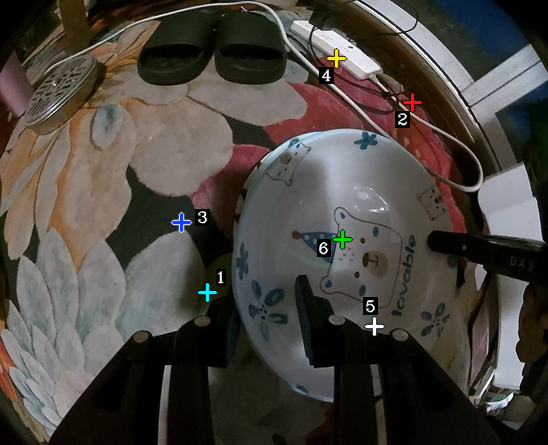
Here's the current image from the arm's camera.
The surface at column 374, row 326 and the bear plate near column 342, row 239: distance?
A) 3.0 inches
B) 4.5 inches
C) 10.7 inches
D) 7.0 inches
A
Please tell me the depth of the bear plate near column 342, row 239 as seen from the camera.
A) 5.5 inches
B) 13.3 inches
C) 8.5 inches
A
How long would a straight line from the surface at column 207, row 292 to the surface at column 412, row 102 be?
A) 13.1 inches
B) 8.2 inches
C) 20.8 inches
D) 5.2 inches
C
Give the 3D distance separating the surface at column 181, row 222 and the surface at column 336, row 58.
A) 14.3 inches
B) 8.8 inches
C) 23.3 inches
A
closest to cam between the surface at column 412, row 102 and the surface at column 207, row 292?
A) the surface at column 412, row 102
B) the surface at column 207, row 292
B
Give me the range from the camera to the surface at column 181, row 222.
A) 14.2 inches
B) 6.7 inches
B
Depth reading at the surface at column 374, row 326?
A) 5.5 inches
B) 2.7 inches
A
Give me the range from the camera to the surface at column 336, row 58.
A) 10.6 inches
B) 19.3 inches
A
